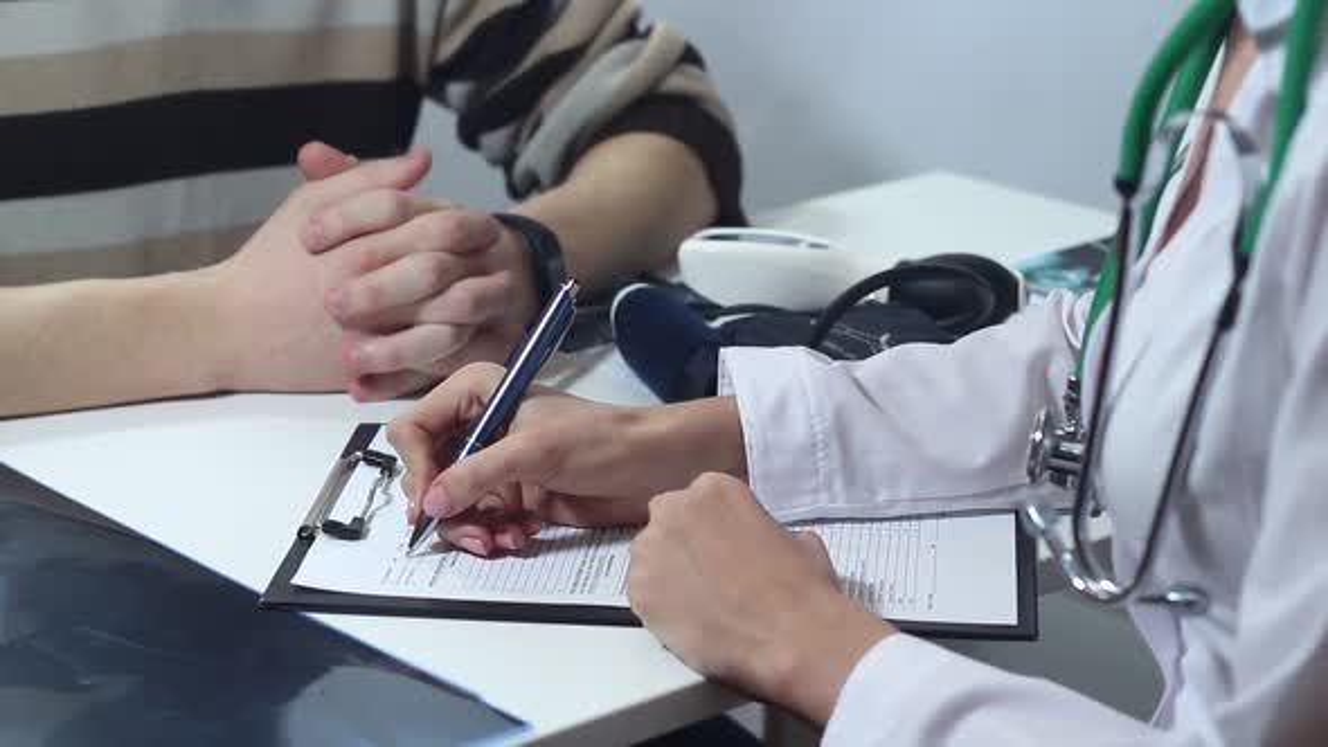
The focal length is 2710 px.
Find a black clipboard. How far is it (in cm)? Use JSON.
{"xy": [597, 613], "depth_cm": 105.5}
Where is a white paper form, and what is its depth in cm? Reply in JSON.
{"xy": [597, 565], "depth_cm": 109.7}
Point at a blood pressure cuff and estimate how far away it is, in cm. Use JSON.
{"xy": [833, 331], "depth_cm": 130.1}
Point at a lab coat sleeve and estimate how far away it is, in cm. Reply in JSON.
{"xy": [901, 417], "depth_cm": 117.1}
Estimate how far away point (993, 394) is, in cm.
118.1
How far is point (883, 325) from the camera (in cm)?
130.4
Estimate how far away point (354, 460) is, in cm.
119.9
